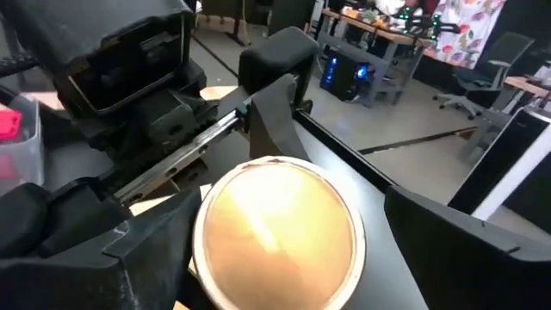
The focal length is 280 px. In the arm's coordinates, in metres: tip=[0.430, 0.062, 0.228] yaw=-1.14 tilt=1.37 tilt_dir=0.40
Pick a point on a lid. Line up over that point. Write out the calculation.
Lid: at (280, 237)
Spot straight below the gripper: (301, 201)
Error right in the picture ≈ -0.008 m
Error up in the picture ≈ -0.016 m
Picture right, in the arm's axes = (cos(yaw), sin(yaw)) = (cos(-1.14), sin(-1.14)) = (0.418, -0.909)
Picture up, in the arm's axes = (-sin(yaw), cos(yaw)) = (0.909, 0.418)
Move = error right × picture right + error up × picture up = -0.008 × (0.418, -0.909) + (-0.016) × (0.909, 0.418) = (-0.018, 0.001) m
Target = tip + move = (0.430, 0.062) + (-0.018, 0.001) = (0.412, 0.063) m
Length of the move = √((-0.018)² + 0.001²) = 0.018 m
Lined up to begin with (within 0.02 m)? 0.018 < 0.02, so yes
